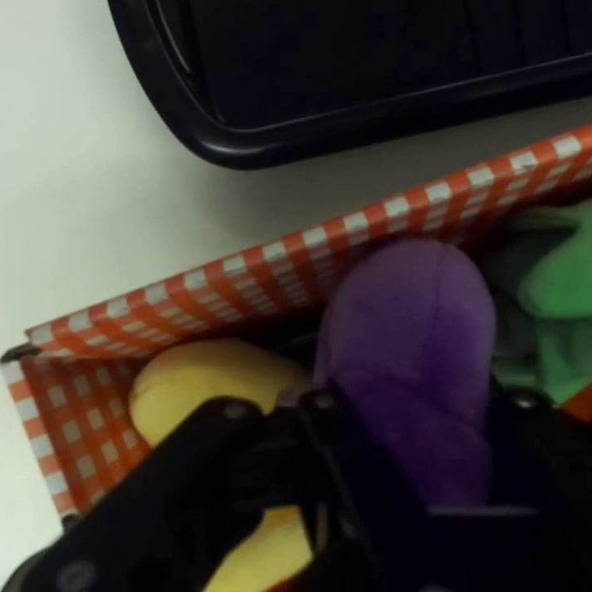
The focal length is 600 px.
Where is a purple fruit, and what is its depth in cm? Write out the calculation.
Pixel: (411, 321)
Edges: (314, 369), (489, 373)
Span in the image = √((489 − 314)² + (373 − 369)²) = 175 px
Real span ≈ 4.0 cm
Distance from the camera = focal length × real span ÷ span in the image = 600 × 4.0 ÷ 175 = 13.7 cm
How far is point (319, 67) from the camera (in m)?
0.240
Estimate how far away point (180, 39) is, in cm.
23.8
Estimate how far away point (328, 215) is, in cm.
24.6
